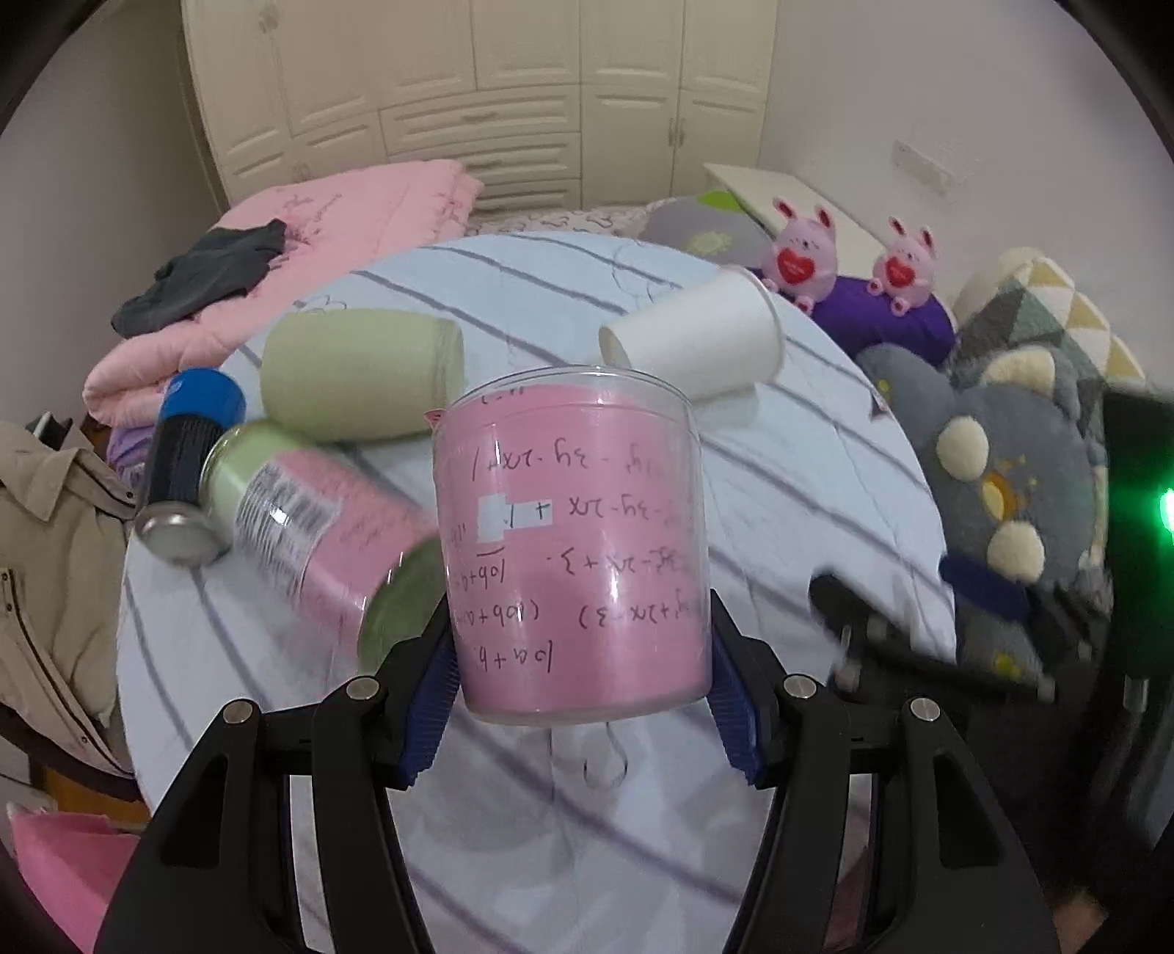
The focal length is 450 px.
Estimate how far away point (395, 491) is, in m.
0.228
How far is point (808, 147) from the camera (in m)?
1.186
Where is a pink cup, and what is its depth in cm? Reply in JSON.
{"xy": [569, 478], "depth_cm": 8.1}
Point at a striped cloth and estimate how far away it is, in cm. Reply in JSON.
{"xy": [617, 836], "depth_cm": 13.5}
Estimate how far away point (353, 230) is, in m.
0.807
